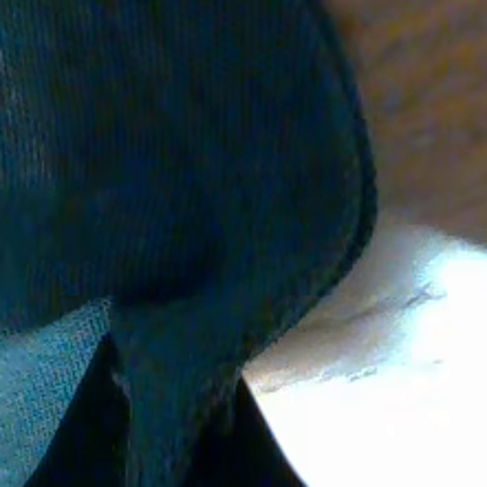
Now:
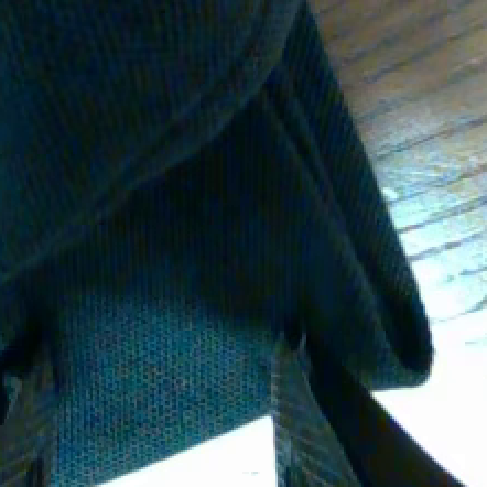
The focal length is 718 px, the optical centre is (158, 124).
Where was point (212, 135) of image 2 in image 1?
moved
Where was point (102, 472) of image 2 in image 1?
out of view
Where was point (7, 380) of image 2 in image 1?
on the gripper
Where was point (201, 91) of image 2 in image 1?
moved
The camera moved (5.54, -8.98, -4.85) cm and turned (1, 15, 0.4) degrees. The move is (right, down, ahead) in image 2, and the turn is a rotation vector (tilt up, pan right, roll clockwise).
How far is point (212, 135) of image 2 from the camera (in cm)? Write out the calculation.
In image 1: it moved, so can't triangulate
Estimated depth ≈ 8.1 cm
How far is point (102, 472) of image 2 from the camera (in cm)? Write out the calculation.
In image 1: out of view, so can't triangulate
Estimated depth ≈ 10.3 cm
